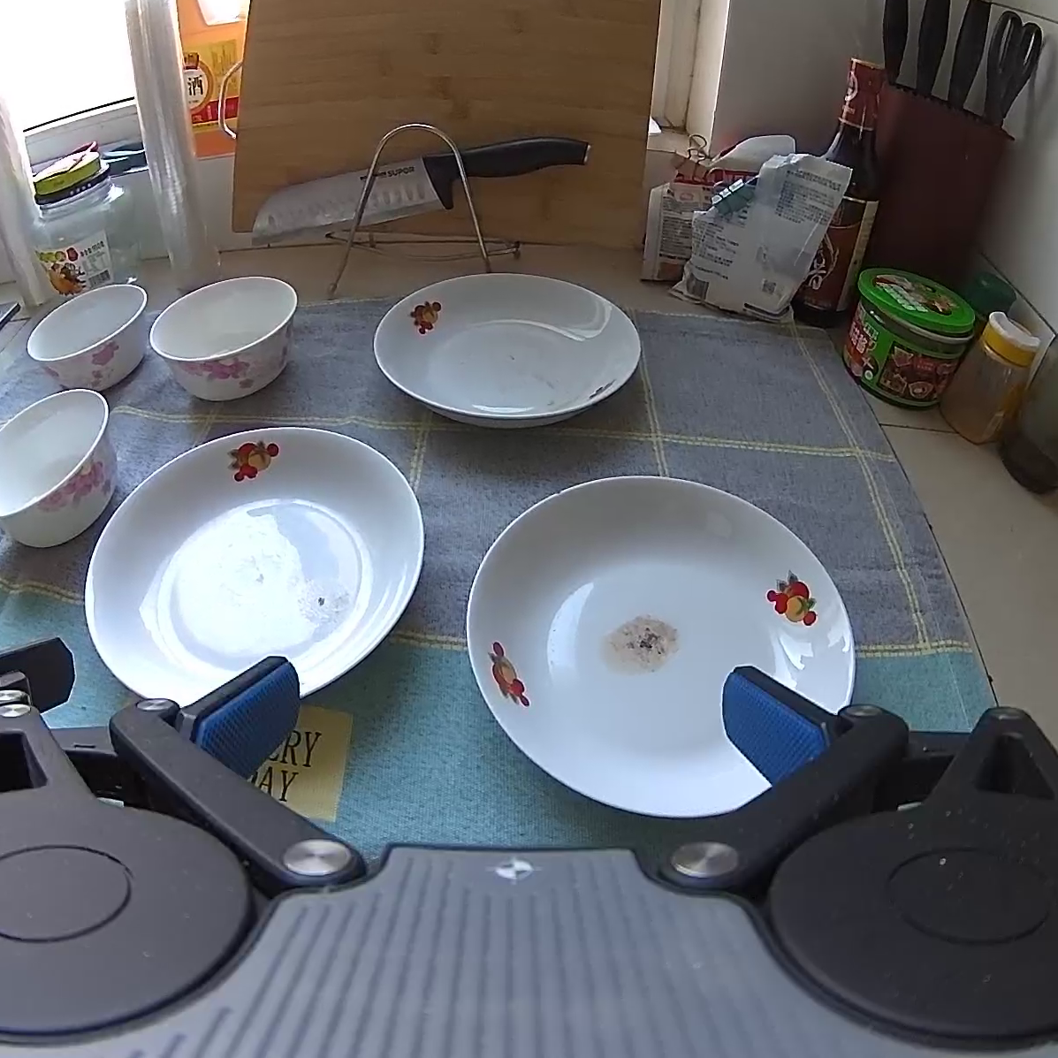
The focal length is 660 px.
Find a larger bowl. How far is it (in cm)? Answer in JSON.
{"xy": [253, 314], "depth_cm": 44.7}
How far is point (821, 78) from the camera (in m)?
0.45
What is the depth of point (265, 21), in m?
0.42
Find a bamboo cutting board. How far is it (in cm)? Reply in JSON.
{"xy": [489, 50], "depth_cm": 42.5}
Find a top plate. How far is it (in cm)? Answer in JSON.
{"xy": [493, 349], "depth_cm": 46.2}
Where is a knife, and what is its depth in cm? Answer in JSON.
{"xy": [410, 186], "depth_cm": 47.2}
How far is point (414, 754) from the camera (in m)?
0.27
